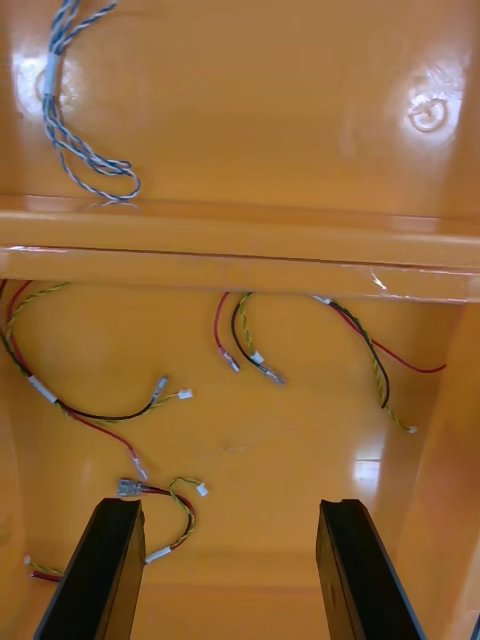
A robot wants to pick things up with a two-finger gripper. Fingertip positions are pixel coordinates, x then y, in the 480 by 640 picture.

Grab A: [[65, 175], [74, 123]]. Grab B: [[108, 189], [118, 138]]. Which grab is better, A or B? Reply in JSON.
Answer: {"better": "B", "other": "misses"}

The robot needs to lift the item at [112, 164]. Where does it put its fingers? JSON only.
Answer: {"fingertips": [[110, 116], [145, 234]]}

